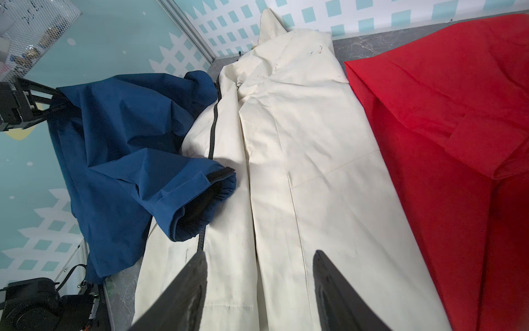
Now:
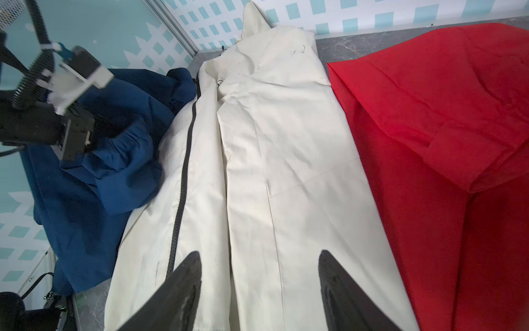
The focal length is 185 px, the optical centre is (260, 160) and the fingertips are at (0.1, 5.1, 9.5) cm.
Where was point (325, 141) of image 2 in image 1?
[344, 135]
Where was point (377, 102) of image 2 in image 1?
[396, 97]
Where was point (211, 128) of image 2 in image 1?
[233, 126]
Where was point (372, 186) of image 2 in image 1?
[392, 176]
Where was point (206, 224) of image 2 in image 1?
[232, 213]
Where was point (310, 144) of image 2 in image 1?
[329, 139]
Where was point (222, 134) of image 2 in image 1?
[244, 131]
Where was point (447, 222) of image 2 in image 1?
[472, 209]
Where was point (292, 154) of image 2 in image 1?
[312, 148]
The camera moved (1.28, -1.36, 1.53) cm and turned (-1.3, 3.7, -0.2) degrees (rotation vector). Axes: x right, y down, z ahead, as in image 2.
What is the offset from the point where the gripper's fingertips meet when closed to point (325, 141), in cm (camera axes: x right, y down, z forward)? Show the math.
Match in image 1: (344, 135)
Lens distortion: small
Without the rotation = (344, 135) rotated by (1.3, -3.7, 0.2) degrees = (330, 132)
Shift in y = 132 - 141 = -9 px, too small to triangulate
Depth ≈ 22.6 cm
Right of the camera ≈ 8.0 cm
Down from the camera ≈ -2.1 cm
Offset = (right, down, depth) - fingertips = (8.0, -2.1, 22.6) - (0.1, 5.1, 9.5) = (7.9, -7.2, 13.1) cm
If I closed now, would that point be between the fingertips? no
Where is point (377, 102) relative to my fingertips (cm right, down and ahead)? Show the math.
Match in image 1: (396, 97)
Lens distortion: small
Without the rotation = (396, 97) rotated by (1.3, -3.7, 0.2) degrees = (380, 96)
Shift in y = 96 - 102 = -6 px, too small to triangulate
Depth ≈ 23.1 cm
Right of the camera ≈ 14.7 cm
Down from the camera ≈ -6.7 cm
Offset = (right, down, depth) - fingertips = (14.7, -6.7, 23.1) - (0.1, 5.1, 9.5) = (14.6, -11.8, 13.6) cm
If I closed now, would that point be between the fingertips? no
